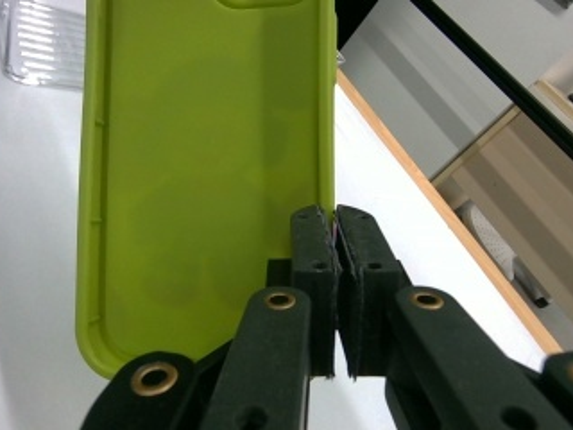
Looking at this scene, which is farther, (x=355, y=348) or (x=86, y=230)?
(x=86, y=230)

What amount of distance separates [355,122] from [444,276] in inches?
8.55

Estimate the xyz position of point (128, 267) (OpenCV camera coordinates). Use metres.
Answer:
(-0.049, 0.016, 0.121)

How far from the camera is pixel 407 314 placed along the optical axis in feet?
0.206

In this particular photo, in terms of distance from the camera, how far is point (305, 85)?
11.8 cm

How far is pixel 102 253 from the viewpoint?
0.122 meters

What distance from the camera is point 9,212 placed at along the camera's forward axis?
184mm

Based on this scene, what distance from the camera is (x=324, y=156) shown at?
0.109m

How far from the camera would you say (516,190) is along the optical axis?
4.275 ft

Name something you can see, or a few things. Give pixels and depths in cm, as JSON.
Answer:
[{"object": "case", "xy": [205, 171], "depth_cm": 12.0}]

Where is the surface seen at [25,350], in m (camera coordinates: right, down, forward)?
(-0.102, 0.053, 0.153)

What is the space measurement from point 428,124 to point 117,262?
5.011 ft

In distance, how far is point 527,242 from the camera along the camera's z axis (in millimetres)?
1291

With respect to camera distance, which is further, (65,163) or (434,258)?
(434,258)

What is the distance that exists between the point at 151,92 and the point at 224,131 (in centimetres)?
2.7

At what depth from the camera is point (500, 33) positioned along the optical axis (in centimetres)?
127.9

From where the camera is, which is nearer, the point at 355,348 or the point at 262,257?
the point at 355,348

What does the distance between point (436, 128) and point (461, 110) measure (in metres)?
0.107
